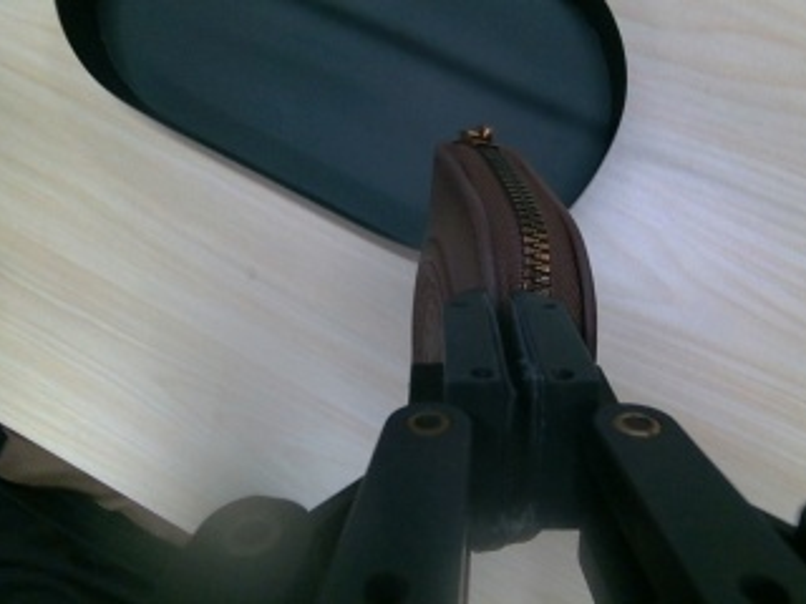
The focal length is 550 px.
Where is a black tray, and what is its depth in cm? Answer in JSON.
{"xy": [323, 89], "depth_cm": 28.6}
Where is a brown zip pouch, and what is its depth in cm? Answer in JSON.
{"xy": [505, 245], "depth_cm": 14.4}
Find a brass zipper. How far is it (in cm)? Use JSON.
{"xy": [520, 200], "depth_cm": 16.2}
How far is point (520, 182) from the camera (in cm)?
16.8
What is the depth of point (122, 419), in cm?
31.3
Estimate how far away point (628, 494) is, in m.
0.061
